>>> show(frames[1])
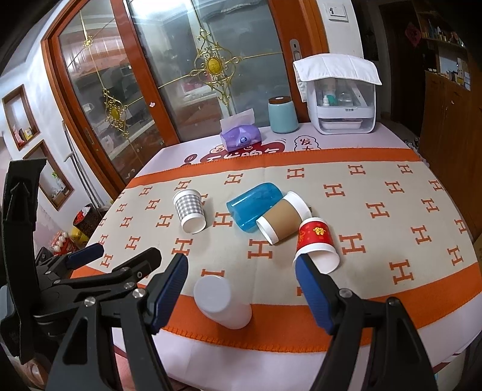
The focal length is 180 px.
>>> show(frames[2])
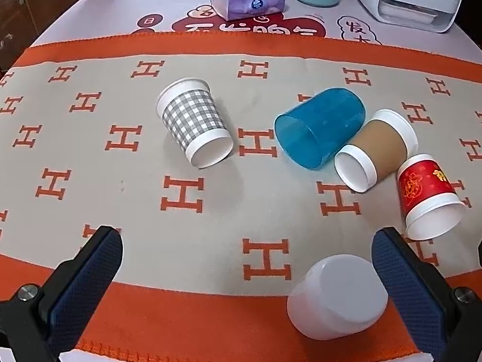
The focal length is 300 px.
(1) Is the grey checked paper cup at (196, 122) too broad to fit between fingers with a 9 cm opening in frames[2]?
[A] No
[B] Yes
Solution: A
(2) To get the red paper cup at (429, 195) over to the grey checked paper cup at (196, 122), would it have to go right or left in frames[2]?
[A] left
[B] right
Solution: A
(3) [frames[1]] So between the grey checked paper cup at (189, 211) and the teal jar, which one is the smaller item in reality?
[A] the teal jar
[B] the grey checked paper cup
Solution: B
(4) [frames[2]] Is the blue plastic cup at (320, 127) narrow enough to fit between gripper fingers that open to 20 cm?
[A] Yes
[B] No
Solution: A
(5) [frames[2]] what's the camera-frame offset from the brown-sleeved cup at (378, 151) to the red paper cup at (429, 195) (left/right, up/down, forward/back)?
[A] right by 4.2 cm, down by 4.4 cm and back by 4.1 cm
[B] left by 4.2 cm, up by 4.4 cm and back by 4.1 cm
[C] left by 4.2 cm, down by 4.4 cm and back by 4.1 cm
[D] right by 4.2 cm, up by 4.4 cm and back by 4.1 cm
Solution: A
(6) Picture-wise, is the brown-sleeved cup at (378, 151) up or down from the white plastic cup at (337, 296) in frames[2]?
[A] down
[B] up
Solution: B
